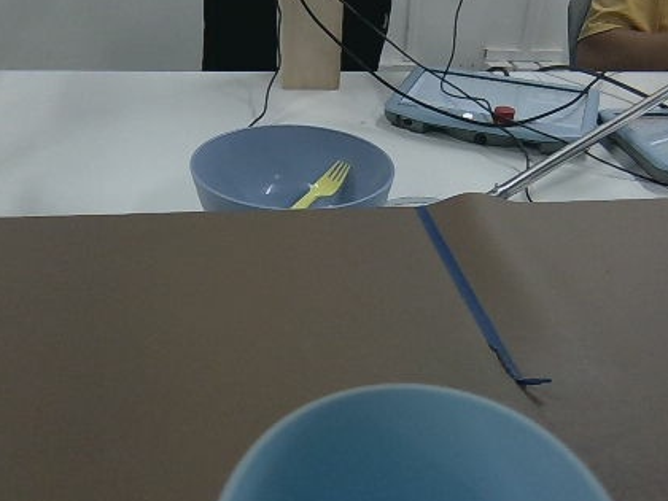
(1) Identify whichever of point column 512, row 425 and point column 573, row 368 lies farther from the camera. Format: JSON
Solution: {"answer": "point column 573, row 368"}
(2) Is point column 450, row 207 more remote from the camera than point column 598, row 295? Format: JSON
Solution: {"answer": true}
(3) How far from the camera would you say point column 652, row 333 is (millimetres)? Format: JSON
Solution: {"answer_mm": 498}
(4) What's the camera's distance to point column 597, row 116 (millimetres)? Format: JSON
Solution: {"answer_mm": 1055}
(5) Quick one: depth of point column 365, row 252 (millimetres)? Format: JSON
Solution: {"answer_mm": 572}
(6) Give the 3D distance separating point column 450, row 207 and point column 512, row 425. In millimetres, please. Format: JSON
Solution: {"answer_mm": 458}
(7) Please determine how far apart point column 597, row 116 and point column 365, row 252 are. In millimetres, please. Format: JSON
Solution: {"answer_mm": 627}
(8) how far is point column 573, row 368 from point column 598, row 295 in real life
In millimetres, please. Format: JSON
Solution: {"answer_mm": 93}
